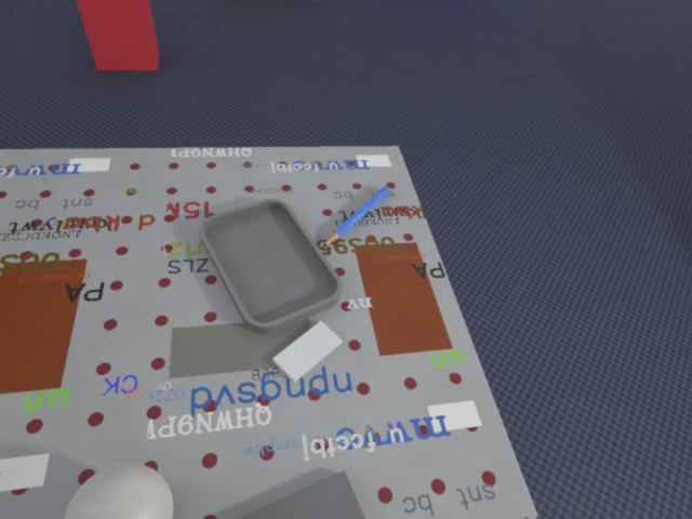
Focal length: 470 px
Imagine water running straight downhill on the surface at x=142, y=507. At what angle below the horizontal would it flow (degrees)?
About 36°.

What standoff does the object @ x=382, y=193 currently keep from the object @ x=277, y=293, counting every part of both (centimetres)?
About 0.8 centimeters.

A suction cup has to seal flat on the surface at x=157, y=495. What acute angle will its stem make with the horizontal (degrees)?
About 35°.

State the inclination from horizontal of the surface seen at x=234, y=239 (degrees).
About 0°.

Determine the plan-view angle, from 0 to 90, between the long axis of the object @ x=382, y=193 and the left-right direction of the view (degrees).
About 53°.

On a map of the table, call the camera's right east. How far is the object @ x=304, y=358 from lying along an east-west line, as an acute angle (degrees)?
About 46°.

